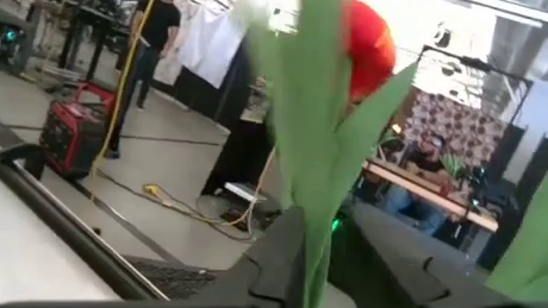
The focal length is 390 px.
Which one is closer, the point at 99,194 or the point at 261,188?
the point at 99,194

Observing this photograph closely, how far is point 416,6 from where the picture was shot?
3.665 meters

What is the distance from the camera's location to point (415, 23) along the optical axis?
3658 millimetres

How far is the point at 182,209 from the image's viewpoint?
2.757m

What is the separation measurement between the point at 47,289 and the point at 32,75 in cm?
457.5

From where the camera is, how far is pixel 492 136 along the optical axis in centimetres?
315.0

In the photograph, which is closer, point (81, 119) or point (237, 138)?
point (81, 119)

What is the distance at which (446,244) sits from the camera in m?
2.586

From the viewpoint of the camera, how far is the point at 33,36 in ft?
13.612

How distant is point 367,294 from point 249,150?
3.388 metres

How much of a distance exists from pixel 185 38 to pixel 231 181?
6.286 feet

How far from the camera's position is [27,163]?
0.584 metres

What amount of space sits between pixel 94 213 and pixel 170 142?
2.196 metres

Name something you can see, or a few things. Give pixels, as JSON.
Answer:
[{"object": "green flower stem", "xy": [316, 240]}]

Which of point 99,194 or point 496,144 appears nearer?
point 99,194

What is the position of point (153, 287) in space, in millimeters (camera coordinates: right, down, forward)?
(-129, 144, 417)

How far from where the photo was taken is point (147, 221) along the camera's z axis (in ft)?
7.841

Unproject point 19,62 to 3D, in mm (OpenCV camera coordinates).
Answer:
(-2682, -968, 4168)
